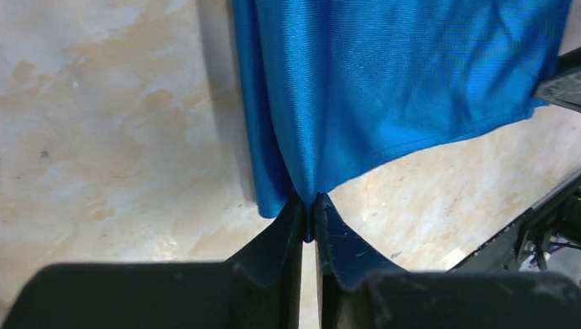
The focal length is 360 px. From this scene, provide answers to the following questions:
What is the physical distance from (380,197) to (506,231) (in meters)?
0.245

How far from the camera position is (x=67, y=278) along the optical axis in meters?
0.035

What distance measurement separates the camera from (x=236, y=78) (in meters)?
0.138

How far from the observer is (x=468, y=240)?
13.28 inches

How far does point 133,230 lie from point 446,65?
7.01 inches

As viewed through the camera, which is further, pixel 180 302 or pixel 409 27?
pixel 409 27

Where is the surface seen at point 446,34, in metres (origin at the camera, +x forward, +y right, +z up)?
(0.187, 0.084, 0.070)

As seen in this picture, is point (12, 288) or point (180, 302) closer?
point (180, 302)

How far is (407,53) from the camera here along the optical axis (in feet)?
0.583

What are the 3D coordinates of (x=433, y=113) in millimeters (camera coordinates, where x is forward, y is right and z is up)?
(207, 84, 30)

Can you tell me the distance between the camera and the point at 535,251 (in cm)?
42.9

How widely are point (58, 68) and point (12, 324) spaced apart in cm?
9.6

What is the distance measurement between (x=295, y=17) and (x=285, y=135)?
43 millimetres

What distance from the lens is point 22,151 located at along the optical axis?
113 millimetres

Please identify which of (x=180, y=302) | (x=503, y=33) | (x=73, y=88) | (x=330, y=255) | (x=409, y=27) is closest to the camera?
(x=180, y=302)

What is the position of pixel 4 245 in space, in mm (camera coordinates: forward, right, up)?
(122, -93, -26)

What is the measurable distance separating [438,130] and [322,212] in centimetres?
13.1

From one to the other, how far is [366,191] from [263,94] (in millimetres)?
103

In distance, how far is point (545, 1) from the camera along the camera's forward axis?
219 millimetres

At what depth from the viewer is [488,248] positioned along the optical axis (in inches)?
14.72

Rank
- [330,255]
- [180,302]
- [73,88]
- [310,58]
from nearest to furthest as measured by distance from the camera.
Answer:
[180,302] → [330,255] → [73,88] → [310,58]

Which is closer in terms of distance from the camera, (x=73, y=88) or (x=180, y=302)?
(x=180, y=302)

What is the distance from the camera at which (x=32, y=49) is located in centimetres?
10.2
